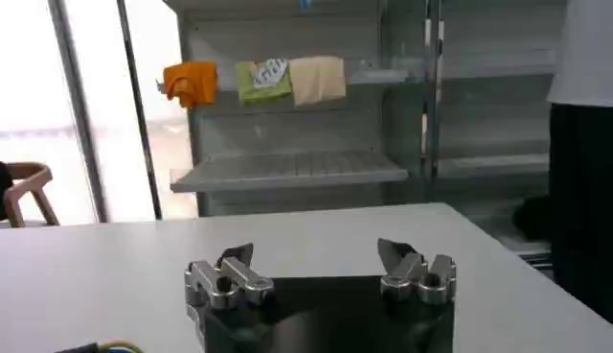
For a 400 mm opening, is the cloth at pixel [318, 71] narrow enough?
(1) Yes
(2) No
1
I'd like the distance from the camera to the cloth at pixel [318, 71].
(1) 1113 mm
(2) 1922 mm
1
